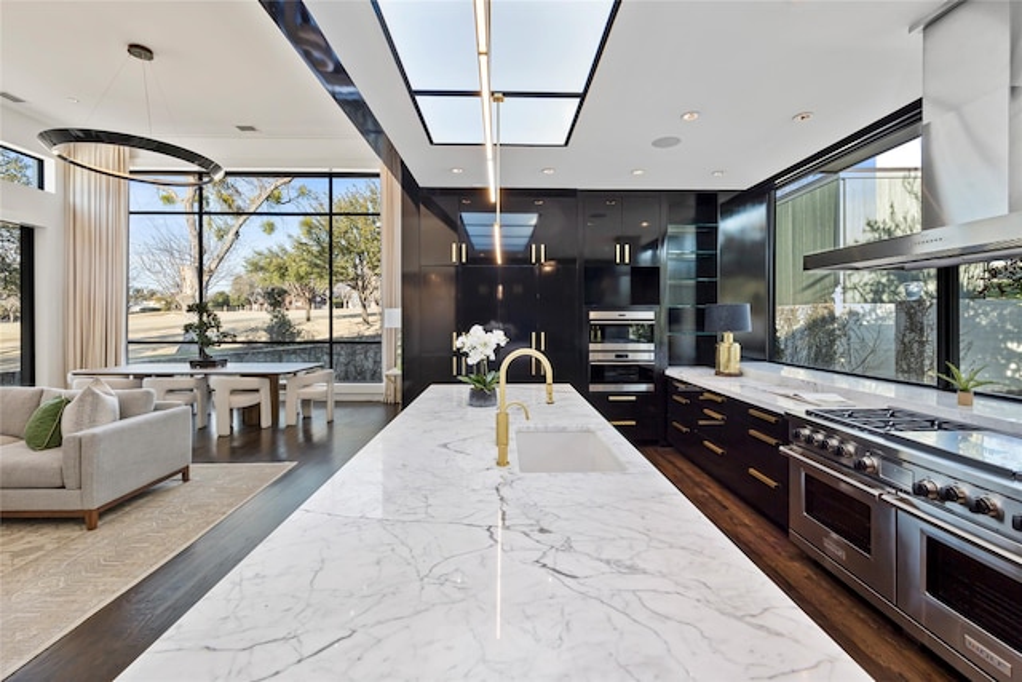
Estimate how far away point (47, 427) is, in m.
2.934
